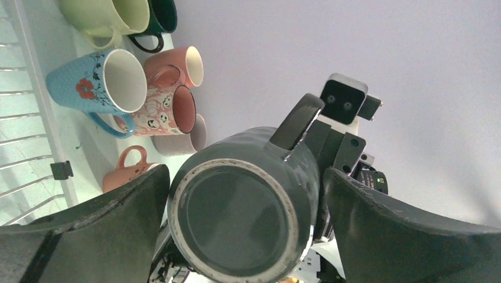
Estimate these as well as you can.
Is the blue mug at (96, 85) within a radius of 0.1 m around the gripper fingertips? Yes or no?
no
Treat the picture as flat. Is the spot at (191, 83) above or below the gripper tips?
above
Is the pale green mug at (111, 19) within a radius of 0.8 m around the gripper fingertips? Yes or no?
yes
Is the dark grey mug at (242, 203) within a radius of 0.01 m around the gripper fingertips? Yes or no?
no
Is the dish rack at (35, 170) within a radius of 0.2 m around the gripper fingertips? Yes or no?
no
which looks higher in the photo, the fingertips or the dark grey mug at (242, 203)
the fingertips
